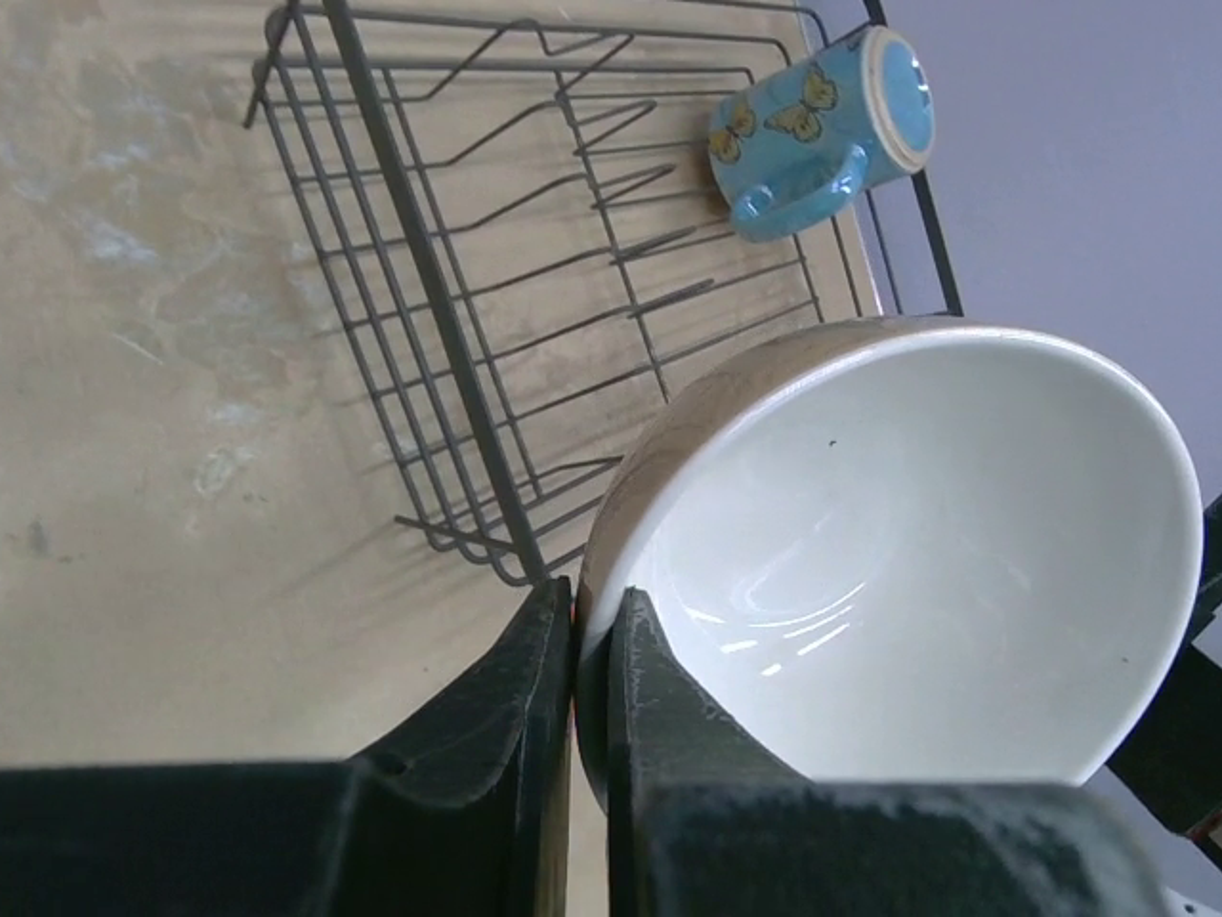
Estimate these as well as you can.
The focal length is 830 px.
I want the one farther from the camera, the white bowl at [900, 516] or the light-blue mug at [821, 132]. The light-blue mug
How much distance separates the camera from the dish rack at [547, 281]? Roughly 44.1cm
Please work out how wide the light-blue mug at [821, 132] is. Roughly 8.4cm
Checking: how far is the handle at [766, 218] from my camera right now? Roughly 50.3cm
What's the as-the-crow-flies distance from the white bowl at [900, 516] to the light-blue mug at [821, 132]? Roughly 36.3cm
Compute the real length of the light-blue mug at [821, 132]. Roughly 13.3cm
